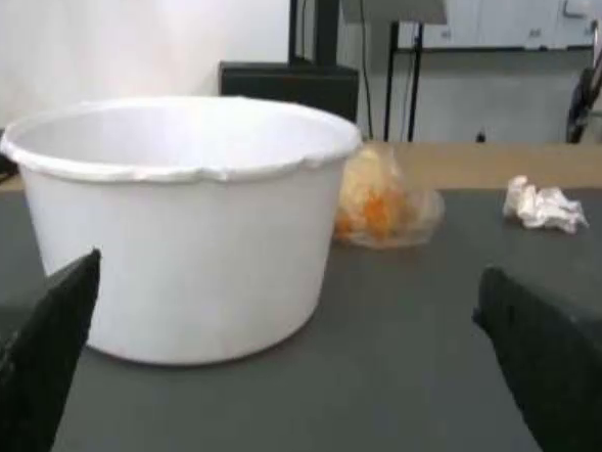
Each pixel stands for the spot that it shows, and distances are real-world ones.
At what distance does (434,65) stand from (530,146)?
227.8 centimetres

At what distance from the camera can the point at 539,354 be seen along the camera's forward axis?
10.5 centimetres

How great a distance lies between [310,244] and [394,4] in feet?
5.972

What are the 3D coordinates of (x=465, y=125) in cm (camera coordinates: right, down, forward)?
(98.9, -45.3, 316.3)

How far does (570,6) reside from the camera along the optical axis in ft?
9.612

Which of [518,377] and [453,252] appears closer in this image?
[518,377]

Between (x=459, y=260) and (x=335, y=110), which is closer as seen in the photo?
(x=459, y=260)

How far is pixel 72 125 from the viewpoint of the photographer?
0.373m

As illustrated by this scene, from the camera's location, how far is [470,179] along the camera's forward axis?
0.671 metres

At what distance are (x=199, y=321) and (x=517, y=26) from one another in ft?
9.971

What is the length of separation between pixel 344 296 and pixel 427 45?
2.690 metres

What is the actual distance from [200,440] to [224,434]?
0.012m

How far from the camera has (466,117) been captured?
3.154 m

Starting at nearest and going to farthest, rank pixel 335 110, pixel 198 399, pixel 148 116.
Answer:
1. pixel 198 399
2. pixel 148 116
3. pixel 335 110

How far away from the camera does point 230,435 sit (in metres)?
0.238

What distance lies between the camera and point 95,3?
763mm

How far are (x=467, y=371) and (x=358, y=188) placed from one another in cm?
17.6

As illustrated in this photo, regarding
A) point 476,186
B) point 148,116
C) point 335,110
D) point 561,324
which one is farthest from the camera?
point 335,110

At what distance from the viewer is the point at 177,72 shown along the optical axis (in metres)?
0.804

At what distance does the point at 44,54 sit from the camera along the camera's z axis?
764 mm

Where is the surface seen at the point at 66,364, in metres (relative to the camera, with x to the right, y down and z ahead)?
(-0.052, 0.023, 0.103)

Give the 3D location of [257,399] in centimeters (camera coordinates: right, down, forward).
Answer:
(-2.4, 7.0, 26.2)
